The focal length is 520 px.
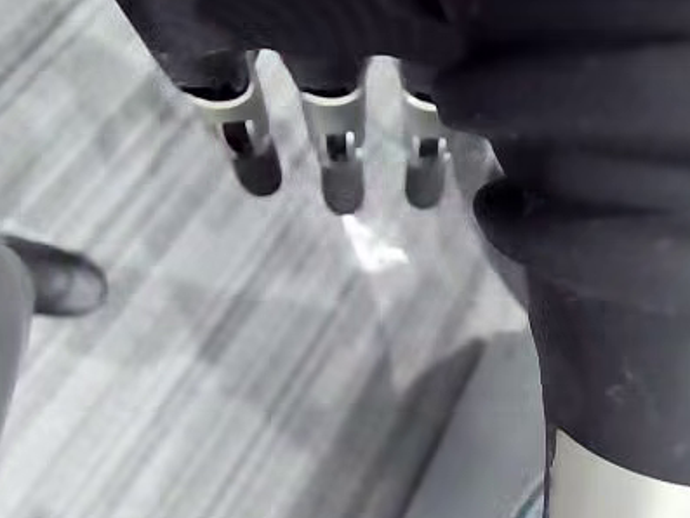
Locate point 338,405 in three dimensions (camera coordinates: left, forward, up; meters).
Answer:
(0.008, 0.649, -0.185)

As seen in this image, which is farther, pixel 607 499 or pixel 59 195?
pixel 59 195

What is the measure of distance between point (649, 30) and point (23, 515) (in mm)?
636

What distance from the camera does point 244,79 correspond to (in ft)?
0.439

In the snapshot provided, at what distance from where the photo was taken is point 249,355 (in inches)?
24.21

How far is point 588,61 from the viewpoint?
0.047 metres

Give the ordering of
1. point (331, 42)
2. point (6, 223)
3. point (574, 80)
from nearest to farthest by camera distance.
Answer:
point (574, 80) → point (331, 42) → point (6, 223)

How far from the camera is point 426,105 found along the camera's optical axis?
131mm

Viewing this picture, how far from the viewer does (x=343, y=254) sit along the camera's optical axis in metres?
0.675

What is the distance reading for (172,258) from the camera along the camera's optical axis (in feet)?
1.963

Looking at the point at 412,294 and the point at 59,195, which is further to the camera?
the point at 412,294

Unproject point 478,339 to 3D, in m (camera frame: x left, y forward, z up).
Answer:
(-0.195, 0.740, -0.118)

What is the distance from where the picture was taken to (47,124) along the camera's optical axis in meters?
0.573

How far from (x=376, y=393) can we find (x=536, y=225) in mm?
639

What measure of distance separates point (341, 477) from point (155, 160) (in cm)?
42.8

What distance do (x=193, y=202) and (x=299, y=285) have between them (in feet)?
0.500

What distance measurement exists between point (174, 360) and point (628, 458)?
576mm

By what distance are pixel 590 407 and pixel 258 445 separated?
0.595 meters

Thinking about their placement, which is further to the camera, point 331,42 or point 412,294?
point 412,294

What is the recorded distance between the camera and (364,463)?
0.652 meters

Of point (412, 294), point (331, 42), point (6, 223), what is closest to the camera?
point (331, 42)

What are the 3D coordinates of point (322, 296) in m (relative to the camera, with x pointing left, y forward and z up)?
(0.027, 0.658, -0.048)

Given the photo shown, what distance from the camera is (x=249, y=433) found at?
60.4cm
